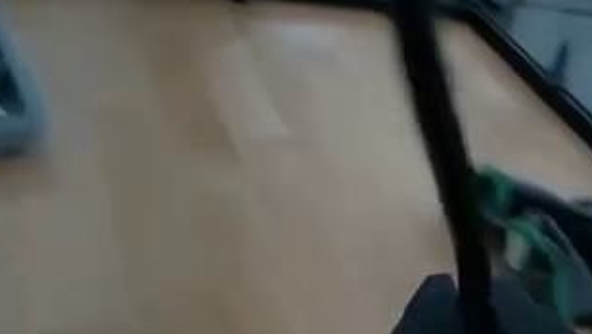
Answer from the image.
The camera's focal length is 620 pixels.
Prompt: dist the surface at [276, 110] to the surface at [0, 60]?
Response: 18.2 centimetres

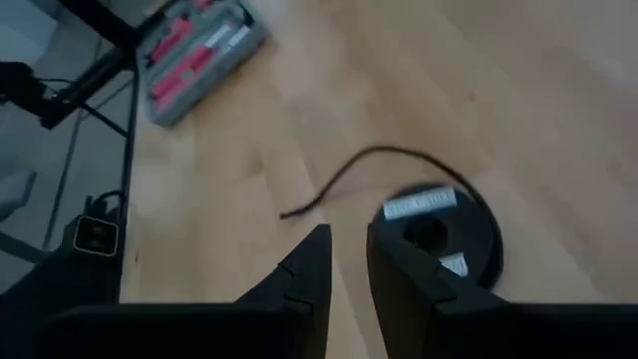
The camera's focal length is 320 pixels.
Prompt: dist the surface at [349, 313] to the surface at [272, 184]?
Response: 13.8 centimetres

